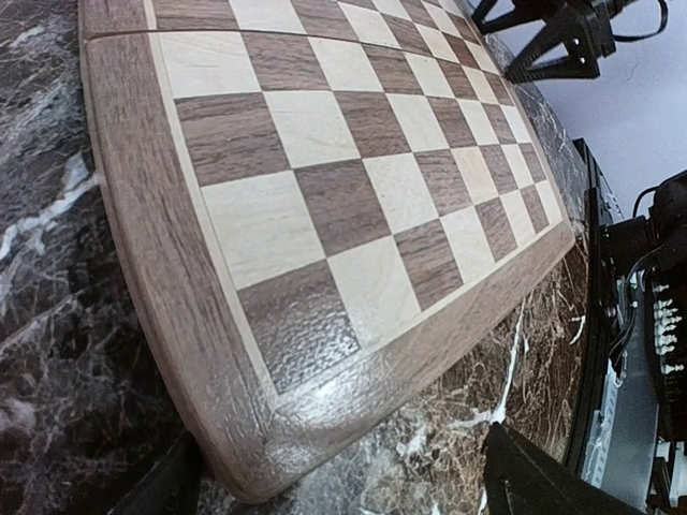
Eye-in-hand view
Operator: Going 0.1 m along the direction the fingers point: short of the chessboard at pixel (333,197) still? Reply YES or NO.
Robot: NO.
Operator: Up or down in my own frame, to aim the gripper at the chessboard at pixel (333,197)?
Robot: Up.
